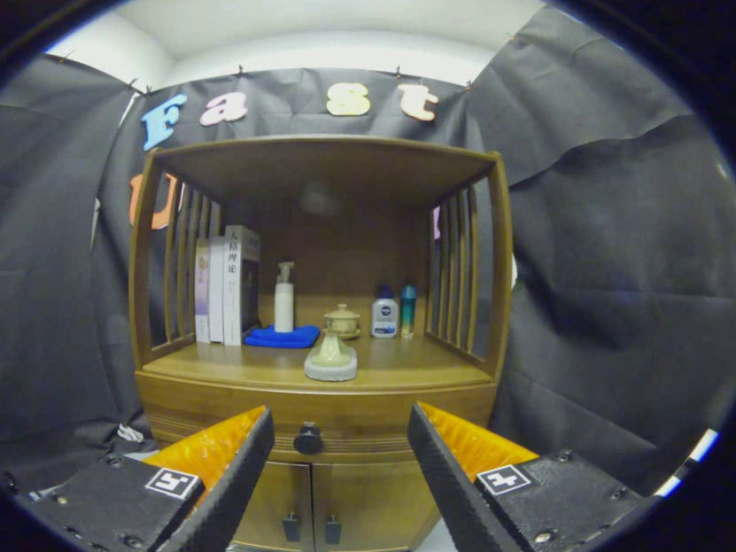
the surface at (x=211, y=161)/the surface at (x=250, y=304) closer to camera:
The surface at (x=211, y=161)
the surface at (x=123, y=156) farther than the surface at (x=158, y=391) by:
20.1 inches
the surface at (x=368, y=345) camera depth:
23.1 inches
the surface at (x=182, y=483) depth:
1.9 inches
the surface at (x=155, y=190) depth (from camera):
13.2 inches
